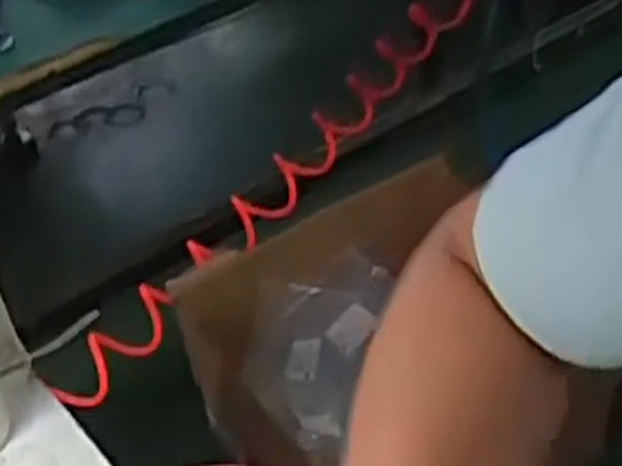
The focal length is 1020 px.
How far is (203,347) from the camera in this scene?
45.28 inches

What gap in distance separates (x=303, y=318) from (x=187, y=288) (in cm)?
17.6

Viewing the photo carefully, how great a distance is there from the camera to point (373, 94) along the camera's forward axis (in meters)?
1.51

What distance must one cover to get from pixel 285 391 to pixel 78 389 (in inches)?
10.03

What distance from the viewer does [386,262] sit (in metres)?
1.36

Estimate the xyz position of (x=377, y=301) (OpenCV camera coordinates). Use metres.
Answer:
(0.087, 0.090, 1.337)

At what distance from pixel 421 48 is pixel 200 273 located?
1.888 feet

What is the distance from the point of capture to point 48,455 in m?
0.59

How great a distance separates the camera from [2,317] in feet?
2.05

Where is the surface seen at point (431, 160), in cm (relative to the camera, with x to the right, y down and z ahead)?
(16.4, -9.9, 141.0)

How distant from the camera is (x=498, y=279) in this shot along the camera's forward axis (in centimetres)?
42.5

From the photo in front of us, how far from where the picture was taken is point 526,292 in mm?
414

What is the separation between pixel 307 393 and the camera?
49.82 inches

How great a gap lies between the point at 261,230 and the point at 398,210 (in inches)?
7.61

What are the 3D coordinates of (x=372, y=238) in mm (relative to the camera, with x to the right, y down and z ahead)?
(81, 7, 1357)

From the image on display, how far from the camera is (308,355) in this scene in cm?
126.5
